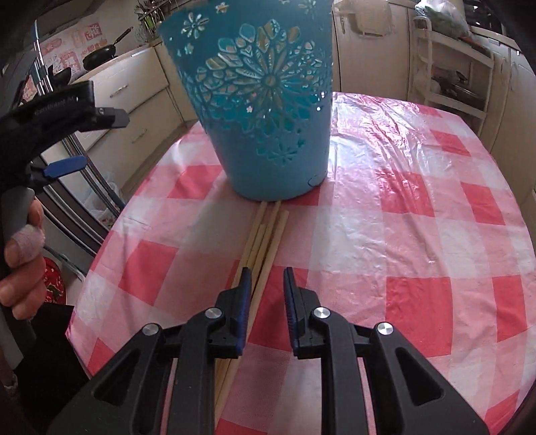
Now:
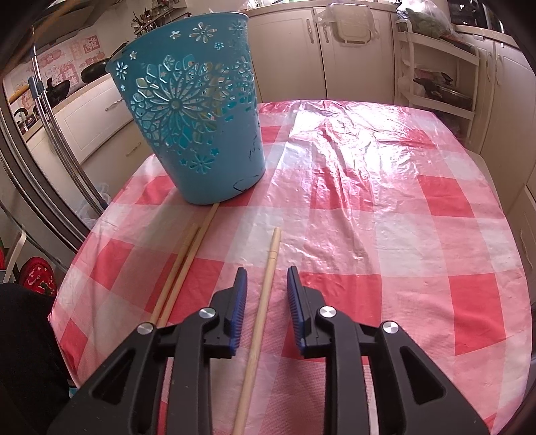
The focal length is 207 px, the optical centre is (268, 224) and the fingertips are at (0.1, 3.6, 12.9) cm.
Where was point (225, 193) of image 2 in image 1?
[295, 190]
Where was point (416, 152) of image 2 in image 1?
[455, 159]
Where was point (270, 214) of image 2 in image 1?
[345, 216]
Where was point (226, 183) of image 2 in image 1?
[300, 179]
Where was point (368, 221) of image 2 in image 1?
[433, 226]
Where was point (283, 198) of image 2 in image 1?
[354, 199]
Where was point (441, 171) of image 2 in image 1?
[477, 179]
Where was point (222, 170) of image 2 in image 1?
[299, 163]
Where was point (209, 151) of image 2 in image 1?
[295, 141]
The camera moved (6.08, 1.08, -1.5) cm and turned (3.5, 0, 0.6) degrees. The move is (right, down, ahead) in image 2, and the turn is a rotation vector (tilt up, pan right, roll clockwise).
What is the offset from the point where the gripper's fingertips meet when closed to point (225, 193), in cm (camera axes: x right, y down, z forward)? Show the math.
Same point in image 1: (295, 190)
Lens distortion: small
Without the rotation = (295, 190) rotated by (-3.5, 0, -0.6) degrees = (294, 203)
Parallax in x = 294 − 225 = 69 px
Pixels from centre = 294 − 268 = 26 px
Depth = (focal length × move right − pixels from centre × move ahead) / parallax = (207 × 6.08 − 26 × (-1.5)) / 69 = (1258.56 − (-39)) / 69 = 1297.56 / 69 = 18.8 cm
Right of the camera = (x − centre x) × depth / focal length = (225 − 268) × 18.8 / 207 = -3.9 cm
Down from the camera = (y − centre y) × depth / focal length = (193 − 224) × 18.8 / 207 = -2.8 cm
Offset = (right, down, depth) − fingertips = (-3.9, -2.8, 18.8) − (0.1, 3.6, 12.9) = (-4.0, -6.4, 5.9) cm
Between the fingers? no
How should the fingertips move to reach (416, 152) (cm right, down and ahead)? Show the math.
Same point in image 1: (455, 159)
Lens distortion: too large to triangulate
Depth by eye ≈ 18.9 cm
Right of the camera ≈ 17.8 cm
Down from the camera ≈ -8.6 cm
Offset = (right, down, depth) − fingertips = (17.8, -8.6, 18.9) − (0.1, 3.6, 12.9) = (17.7, -12.2, 6.0) cm
Between the fingers? no
